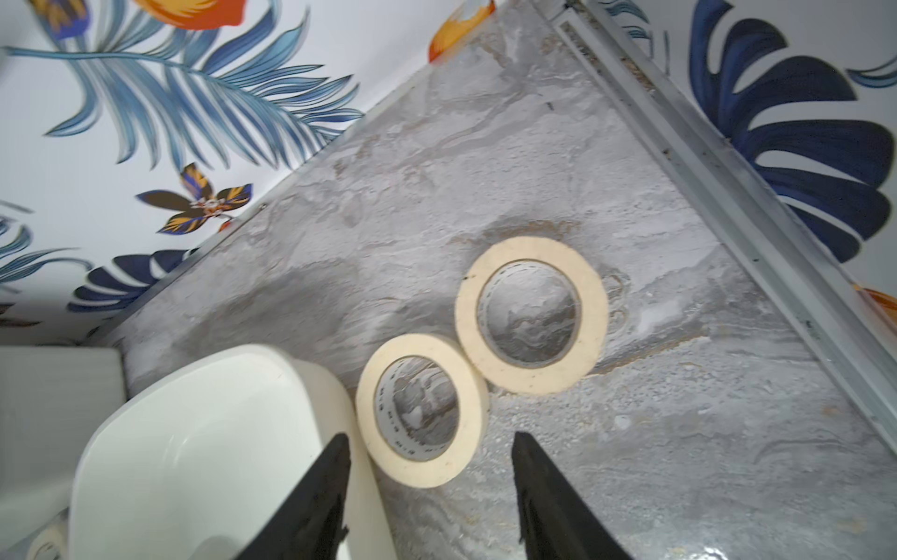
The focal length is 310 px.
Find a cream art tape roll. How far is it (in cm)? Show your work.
Location: (422, 465)
Opposite edges: (367, 448), (474, 369)
Size in the image = sqrt((474 - 367)^2 + (448 - 369)^2) = 133 px
Actual size: about 11.8 cm
Distance = focal length * actual size / size in the image = 310 * 11.8 / 133 = 27.5 cm
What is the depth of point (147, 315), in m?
0.474
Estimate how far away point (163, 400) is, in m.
0.351
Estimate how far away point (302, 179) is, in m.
0.416
